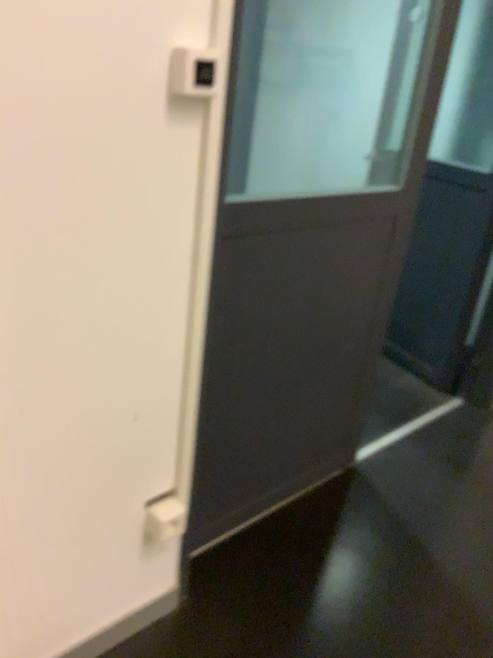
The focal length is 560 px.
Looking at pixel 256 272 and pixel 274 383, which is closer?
pixel 256 272

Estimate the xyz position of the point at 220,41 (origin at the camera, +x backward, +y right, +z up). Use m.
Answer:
(-0.94, -0.04, 0.47)

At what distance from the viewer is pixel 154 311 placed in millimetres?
1074

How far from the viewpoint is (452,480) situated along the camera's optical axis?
207cm

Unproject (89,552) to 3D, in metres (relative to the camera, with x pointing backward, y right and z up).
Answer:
(-1.21, -0.34, -0.50)

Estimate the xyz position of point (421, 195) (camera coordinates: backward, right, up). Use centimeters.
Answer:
(-265, 83, 60)

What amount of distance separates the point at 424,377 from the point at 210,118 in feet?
7.04

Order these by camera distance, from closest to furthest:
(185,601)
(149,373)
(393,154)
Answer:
(149,373), (185,601), (393,154)

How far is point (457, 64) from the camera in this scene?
8.11 ft

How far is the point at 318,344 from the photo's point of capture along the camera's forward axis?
1.72 meters

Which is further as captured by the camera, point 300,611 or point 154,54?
point 300,611

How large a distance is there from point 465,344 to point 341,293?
1.32 m

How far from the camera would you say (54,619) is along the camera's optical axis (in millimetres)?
1200

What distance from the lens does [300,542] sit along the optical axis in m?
1.75

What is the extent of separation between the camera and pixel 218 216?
3.69 feet

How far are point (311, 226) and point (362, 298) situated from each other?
1.32 feet

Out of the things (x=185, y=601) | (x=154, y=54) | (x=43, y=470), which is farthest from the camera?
(x=185, y=601)

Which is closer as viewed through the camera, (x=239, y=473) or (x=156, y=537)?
(x=156, y=537)

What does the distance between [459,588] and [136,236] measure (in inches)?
54.6

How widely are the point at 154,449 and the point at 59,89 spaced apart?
75cm

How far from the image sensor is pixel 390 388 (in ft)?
9.00

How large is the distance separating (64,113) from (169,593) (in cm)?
121

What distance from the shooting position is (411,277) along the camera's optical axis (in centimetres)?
273
